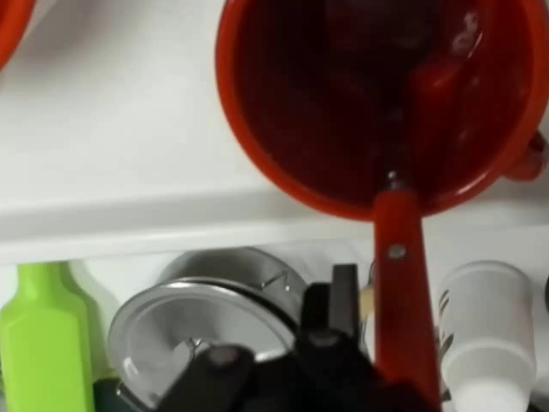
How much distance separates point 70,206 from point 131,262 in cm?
4.3

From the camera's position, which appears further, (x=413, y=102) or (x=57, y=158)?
(x=57, y=158)

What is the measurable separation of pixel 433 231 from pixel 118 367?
177 mm

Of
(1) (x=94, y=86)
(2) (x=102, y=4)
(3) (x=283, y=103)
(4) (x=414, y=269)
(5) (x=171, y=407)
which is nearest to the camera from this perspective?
(5) (x=171, y=407)

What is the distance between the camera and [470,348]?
256 millimetres

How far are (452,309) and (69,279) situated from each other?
20.7 centimetres

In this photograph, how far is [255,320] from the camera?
294 millimetres

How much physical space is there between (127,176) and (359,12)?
14.4 centimetres

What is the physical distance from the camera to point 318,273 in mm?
319

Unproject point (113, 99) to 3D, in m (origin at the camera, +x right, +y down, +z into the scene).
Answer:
(-0.072, -0.048, 0.294)

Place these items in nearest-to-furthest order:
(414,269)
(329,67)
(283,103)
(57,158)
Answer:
(414,269) < (283,103) < (329,67) < (57,158)

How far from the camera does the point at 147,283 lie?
351 mm

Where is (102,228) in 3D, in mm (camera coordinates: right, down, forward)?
(-83, 11, 316)

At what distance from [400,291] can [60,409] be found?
274 mm

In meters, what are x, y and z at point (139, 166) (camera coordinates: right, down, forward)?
(-0.064, -0.019, 0.310)

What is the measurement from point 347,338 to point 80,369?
0.27 meters

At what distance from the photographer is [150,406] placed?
13.54 inches

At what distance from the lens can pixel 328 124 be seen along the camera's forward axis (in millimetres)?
216

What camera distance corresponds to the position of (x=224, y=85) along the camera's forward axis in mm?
170

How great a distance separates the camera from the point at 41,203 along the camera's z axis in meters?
0.34

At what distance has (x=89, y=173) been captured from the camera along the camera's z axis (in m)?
0.32

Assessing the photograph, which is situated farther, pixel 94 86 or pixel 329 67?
pixel 94 86

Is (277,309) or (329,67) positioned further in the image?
(277,309)
